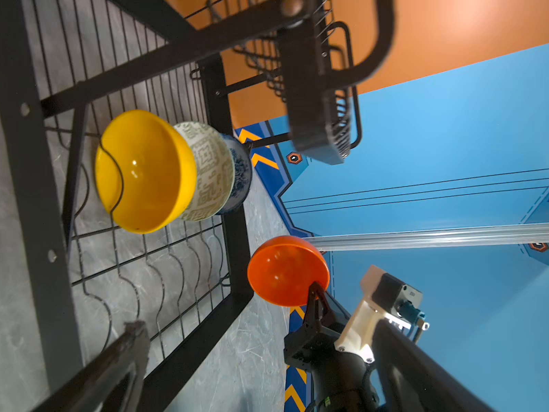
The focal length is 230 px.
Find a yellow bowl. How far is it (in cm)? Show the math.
Pixel: (151, 152)
Edges: (107, 127), (178, 216)
Size in pixels = √((178 − 107)² + (216 − 127)²) = 114 px
Physical size ≈ 11.6 cm
Depth = focal length × physical size ÷ size in pixels = 230 × 11.6 ÷ 114 = 23.4 cm
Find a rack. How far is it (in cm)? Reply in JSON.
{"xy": [180, 292], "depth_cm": 34.2}
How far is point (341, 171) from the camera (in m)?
0.685
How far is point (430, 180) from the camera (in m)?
0.663
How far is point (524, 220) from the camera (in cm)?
73.1
